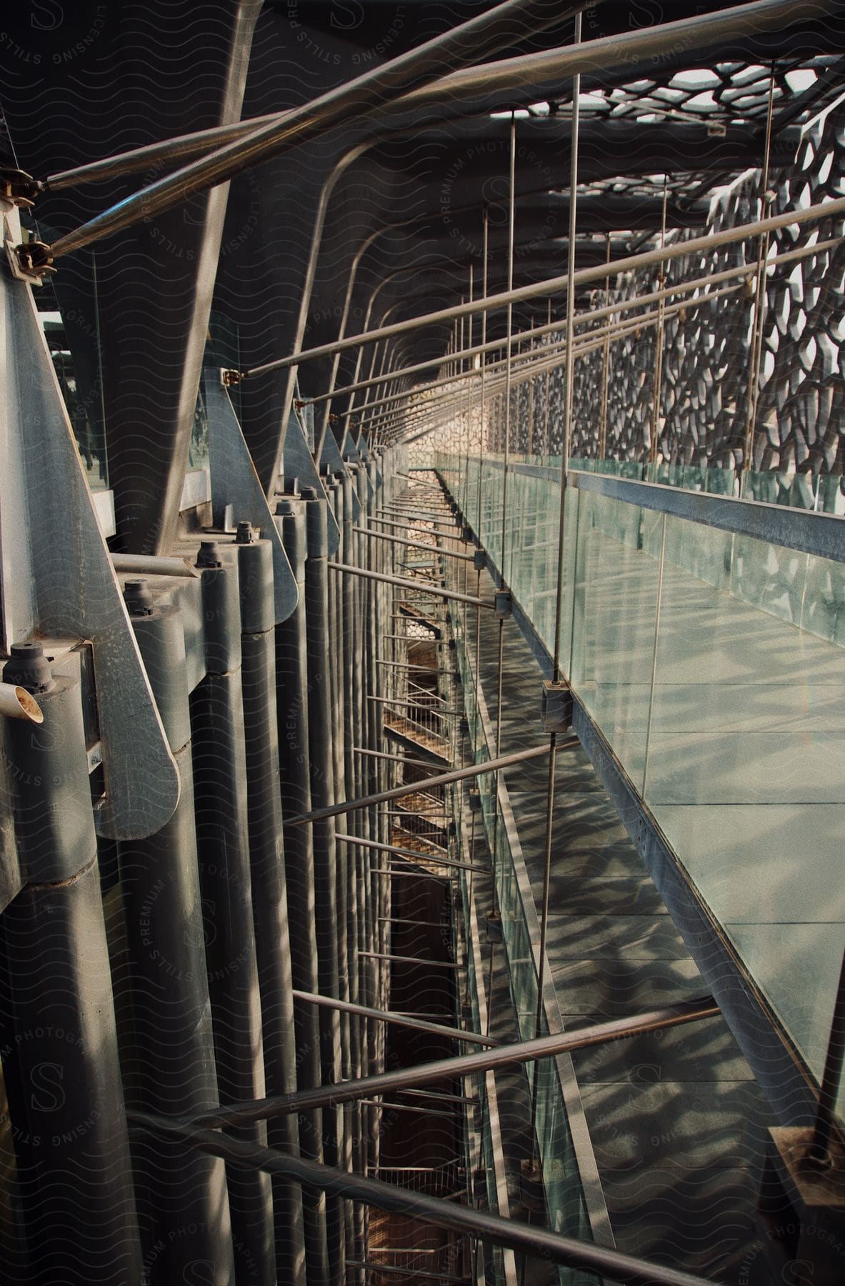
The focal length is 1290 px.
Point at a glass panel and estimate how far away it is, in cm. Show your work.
Location: (618, 620)
Edge pixels: (615, 501), (633, 779)
Apparent size = sqrt((633 - 615)^2 + (779 - 501)^2) = 279 px
Real size: about 102.6 cm
Distance from the camera = focal length * real size / apparent size = 1290 * 102.6 / 279 = 474.4 cm
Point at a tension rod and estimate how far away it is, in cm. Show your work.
Location: (458, 1065)
Edge pixels: (188, 1119), (716, 1007)
Apparent size = sqrt((716 - 188)^2 + (1119 - 1007)^2) = 540 px
Real size: about 180.1 cm
Distance from the camera = focal length * real size / apparent size = 1290 * 180.1 / 540 = 430.2 cm
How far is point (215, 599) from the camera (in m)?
4.382
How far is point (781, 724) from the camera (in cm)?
355.8
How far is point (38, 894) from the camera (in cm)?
318.1
